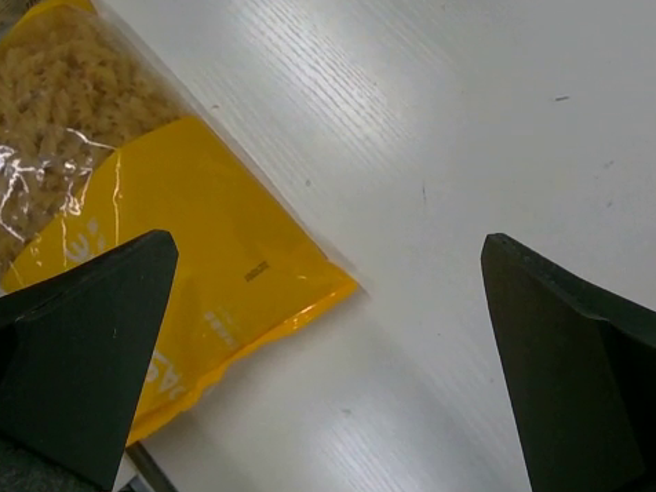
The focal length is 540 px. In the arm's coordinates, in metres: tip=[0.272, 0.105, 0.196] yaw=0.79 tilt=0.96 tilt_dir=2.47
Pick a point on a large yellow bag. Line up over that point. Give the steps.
Large yellow bag: at (61, 152)
Going straight down, the gripper lands at: (383, 230)
Error right in the image ≈ -0.183 m
Error up in the image ≈ 0.044 m
Image right, in the arm's axes = (cos(yaw), sin(yaw)) = (cos(0.79), sin(0.79)) = (0.704, 0.710)
Image up, in the arm's axes = (-sin(yaw), cos(yaw)) = (-0.710, 0.704)
Move = error right * image right + error up * image up = -0.183 * (0.704, 0.710) + 0.044 * (-0.710, 0.704) = (-0.160, -0.099) m
Target = tip + move = (0.272, 0.105) + (-0.160, -0.099) = (0.112, 0.006) m
Distance to move = sqrt((-0.160)^2 + (-0.099)^2) = 0.188 m
Lined up before moving (within 0.02 m)? 0.188 >= 0.02, so no
